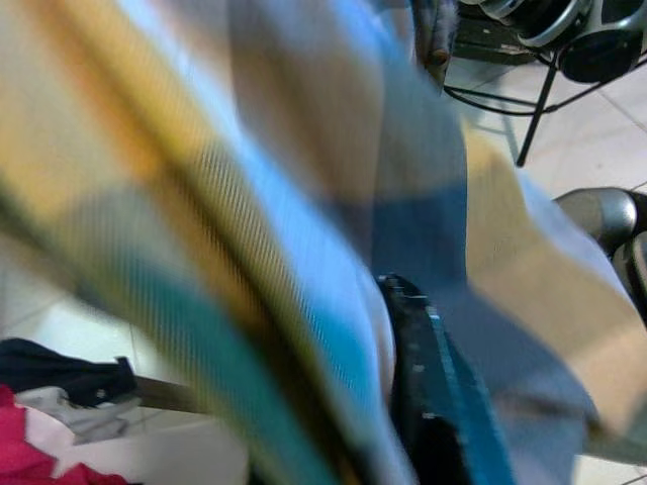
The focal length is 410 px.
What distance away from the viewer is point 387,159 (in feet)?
0.353

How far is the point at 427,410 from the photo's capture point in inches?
2.37

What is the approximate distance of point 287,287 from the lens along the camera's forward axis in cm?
6.1

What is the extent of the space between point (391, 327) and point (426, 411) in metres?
0.017

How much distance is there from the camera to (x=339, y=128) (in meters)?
0.102

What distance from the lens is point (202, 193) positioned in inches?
2.46

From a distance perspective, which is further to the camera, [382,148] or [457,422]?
[382,148]

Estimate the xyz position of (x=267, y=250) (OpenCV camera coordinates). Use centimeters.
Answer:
(-0.9, 0.1, 6.1)

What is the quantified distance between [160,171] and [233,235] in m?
0.015

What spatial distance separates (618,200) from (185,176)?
51.4 cm

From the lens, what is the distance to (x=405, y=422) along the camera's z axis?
6.2cm

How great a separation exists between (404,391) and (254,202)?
3.7 cm

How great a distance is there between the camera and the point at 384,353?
0.069 metres

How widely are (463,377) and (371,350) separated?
0.016m

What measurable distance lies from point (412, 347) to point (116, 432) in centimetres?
68.2

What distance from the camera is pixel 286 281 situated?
0.061 meters

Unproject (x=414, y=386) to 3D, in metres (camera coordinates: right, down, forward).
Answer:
(0.014, 0.022, 0.063)

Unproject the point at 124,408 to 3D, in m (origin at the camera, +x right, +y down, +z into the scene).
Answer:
(-0.303, 0.254, 0.616)

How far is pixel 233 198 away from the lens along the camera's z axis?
6.2cm
